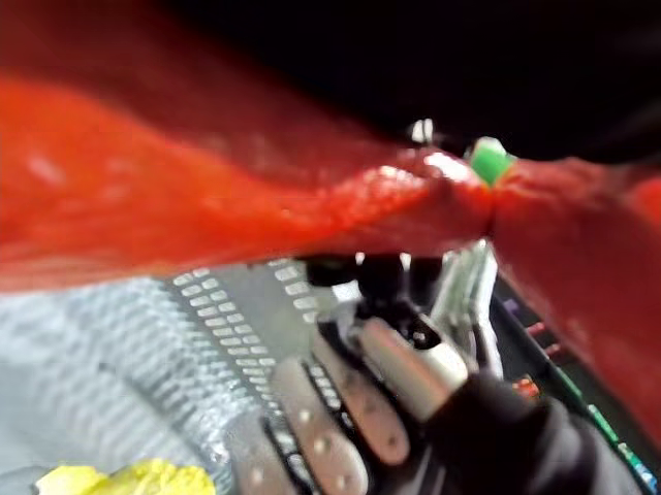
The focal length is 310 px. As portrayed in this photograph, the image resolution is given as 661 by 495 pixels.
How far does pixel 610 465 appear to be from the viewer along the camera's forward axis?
0.313ft

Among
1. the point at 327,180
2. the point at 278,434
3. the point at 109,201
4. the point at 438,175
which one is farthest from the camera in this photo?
the point at 278,434

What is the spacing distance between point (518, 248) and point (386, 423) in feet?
0.251

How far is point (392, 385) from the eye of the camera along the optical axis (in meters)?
0.105

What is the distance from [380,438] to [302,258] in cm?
6.5

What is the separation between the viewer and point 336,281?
0.114 metres

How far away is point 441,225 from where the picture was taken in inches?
4.18

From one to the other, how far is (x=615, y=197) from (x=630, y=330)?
35 millimetres

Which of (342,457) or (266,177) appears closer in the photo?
(266,177)

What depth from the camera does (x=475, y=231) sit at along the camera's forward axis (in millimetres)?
123

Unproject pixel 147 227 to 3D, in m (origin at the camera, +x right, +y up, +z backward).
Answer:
(-0.033, 0.005, -0.053)

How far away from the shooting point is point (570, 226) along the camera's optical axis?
9.4 centimetres

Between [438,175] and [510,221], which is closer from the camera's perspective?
[438,175]

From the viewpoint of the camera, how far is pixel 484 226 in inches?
4.89

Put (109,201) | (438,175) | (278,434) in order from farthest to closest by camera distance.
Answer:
1. (278,434)
2. (438,175)
3. (109,201)

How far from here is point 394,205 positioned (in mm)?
86

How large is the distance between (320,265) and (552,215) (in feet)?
0.250

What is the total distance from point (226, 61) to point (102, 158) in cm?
2.6

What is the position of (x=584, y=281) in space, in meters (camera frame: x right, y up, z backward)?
(0.071, -0.007, -0.091)

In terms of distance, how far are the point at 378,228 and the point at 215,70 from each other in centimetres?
5.4

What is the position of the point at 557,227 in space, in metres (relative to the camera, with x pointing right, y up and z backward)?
(0.068, 0.009, -0.098)

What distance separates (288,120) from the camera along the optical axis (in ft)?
0.203

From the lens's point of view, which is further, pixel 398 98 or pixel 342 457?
pixel 342 457
